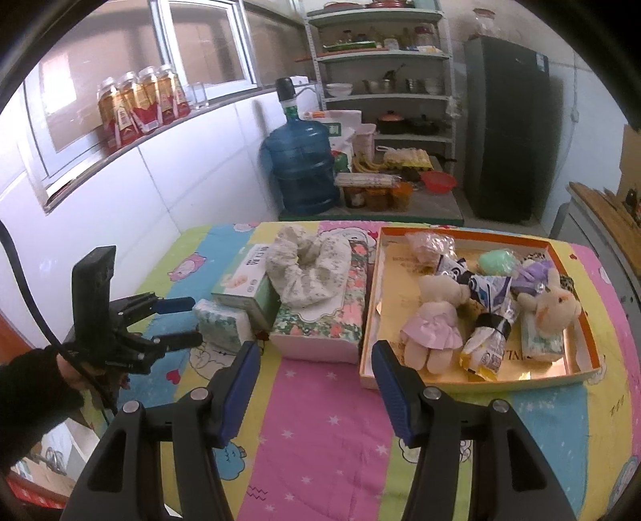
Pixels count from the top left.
Can you tell me whether pixel <325, 87> or pixel <144, 285> is closer to the camera?
Answer: It looks like pixel <144, 285> is nearer.
Does pixel <172, 303> appear closer to the camera than pixel <328, 107> in this picture? (Y/N)
Answer: Y
Tell me how far it is between pixel <328, 107> and pixel <500, 225>.
Answer: Around 1.70 m, point to point.
Any idea how far pixel <325, 87> is from pixel <436, 122>?
Answer: Estimated: 0.89 m.
